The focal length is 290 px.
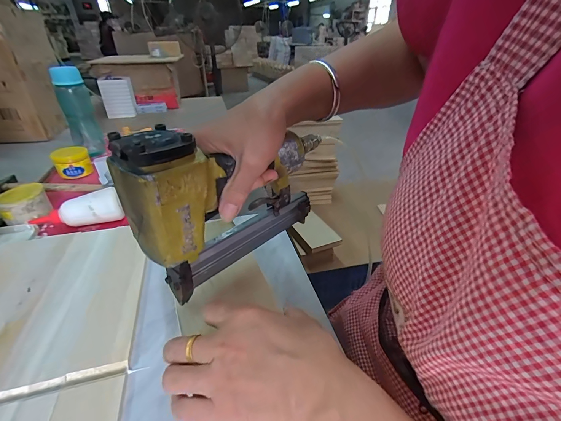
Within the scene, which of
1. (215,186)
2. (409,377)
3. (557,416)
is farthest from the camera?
(409,377)

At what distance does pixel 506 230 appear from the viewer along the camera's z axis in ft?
0.394

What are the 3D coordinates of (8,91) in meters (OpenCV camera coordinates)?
(-0.823, -0.358, 0.864)

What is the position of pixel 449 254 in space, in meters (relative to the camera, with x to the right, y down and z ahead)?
(0.094, 0.025, 0.159)

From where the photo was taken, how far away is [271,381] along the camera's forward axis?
19.5cm

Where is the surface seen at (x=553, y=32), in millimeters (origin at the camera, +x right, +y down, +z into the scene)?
(125, -81, 131)

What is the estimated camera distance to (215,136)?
0.258 m

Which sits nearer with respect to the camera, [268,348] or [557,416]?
[557,416]

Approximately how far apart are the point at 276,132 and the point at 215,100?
142.9cm

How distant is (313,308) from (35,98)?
3.638ft

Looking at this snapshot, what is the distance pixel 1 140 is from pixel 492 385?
1.283 metres

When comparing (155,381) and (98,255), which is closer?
(155,381)

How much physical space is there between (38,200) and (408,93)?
0.670 m

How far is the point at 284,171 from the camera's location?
1.045 feet

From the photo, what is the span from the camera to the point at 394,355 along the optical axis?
11.92 inches

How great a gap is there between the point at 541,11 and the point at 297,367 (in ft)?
0.775

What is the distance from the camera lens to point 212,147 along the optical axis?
0.255m

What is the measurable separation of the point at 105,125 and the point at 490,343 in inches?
56.00

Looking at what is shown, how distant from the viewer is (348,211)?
1170 millimetres

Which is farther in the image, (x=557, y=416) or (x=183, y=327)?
(x=183, y=327)

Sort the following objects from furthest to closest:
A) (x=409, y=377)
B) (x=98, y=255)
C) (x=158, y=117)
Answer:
1. (x=158, y=117)
2. (x=98, y=255)
3. (x=409, y=377)

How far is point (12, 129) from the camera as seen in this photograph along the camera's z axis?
89.8cm

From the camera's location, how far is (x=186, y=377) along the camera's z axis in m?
0.208
